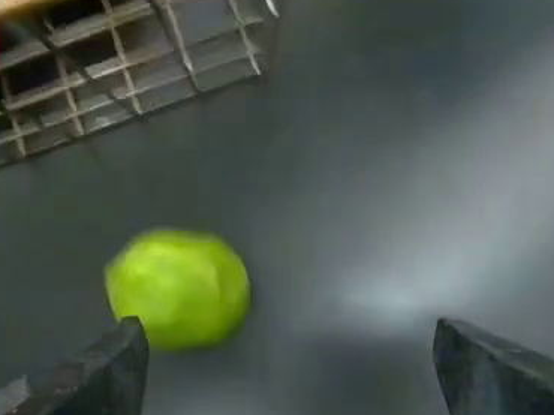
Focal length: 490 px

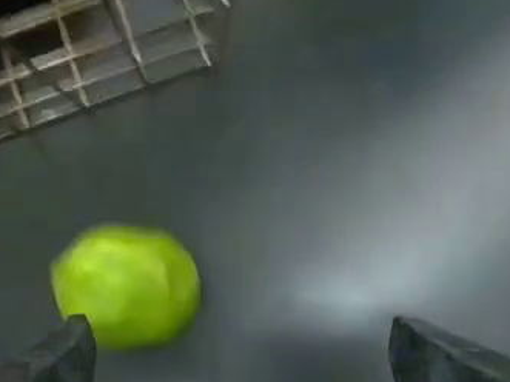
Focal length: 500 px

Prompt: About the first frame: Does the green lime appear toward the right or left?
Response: left

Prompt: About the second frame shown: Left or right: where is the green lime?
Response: left

